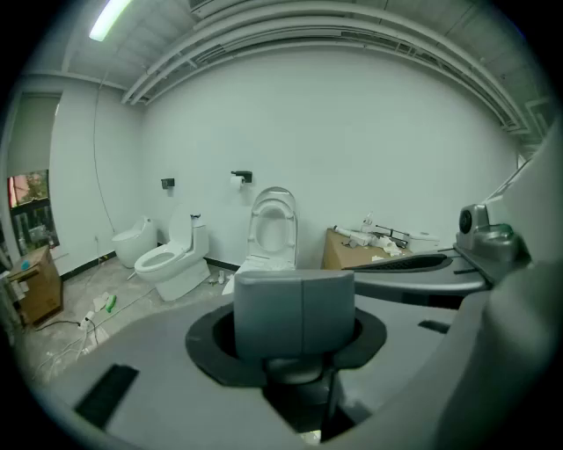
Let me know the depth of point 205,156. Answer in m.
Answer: The camera is 1.240 m from point 205,156.
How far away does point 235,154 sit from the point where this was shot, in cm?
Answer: Its depth is about 117.2 cm.
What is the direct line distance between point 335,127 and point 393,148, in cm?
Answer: Roughly 54.4 cm.
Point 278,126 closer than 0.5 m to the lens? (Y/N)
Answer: N
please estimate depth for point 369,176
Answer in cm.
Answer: 97.3 cm, roughly.
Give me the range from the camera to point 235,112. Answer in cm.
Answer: Looks like 106.3 cm.
